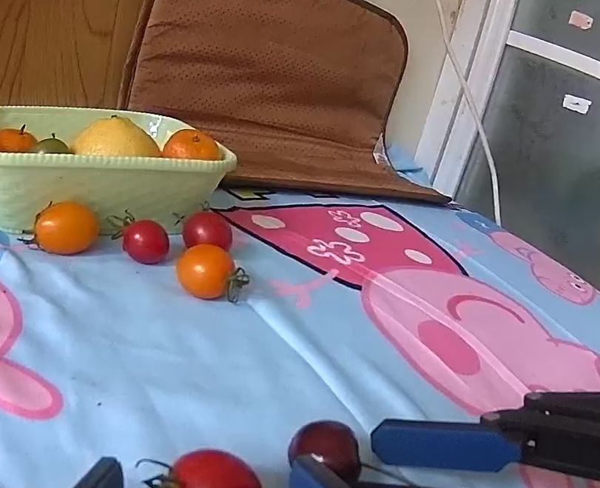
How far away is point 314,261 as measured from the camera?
1.197 ft

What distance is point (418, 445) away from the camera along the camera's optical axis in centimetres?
19.4

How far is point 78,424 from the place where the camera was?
0.17 m

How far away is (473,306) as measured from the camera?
1.244 ft

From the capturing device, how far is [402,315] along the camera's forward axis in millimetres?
328

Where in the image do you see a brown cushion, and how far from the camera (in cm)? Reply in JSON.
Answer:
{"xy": [275, 62], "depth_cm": 60.9}

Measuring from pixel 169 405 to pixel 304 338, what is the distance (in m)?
0.09

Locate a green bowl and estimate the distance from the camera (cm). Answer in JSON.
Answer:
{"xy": [97, 188], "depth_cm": 29.6}

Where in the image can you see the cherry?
[325,447]

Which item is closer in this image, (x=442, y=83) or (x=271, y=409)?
(x=271, y=409)

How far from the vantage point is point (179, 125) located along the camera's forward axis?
435mm

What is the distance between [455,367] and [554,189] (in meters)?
0.51

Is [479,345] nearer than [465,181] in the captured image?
Yes

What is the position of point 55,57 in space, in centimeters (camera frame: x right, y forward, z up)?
(-23.1, 48.6, 19.3)

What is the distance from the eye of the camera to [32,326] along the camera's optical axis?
0.22 m

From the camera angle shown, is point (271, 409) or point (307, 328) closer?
point (271, 409)

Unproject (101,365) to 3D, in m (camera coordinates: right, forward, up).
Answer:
(-0.079, 0.208, -0.048)

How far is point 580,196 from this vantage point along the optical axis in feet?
2.20

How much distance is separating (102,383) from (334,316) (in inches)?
5.57

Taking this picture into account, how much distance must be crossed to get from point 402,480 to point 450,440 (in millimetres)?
28
